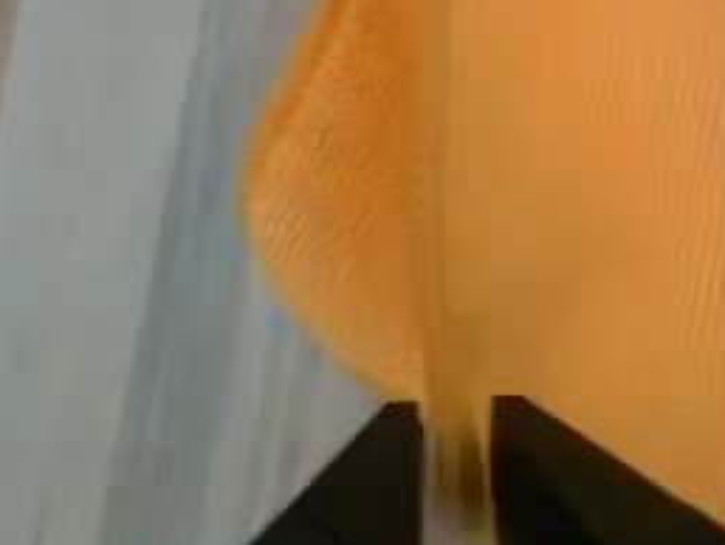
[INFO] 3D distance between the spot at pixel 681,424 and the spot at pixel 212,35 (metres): 0.12
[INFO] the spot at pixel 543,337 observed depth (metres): 0.16
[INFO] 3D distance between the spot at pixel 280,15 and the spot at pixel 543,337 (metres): 0.08
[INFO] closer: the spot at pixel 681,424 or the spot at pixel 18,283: spot at pixel 681,424
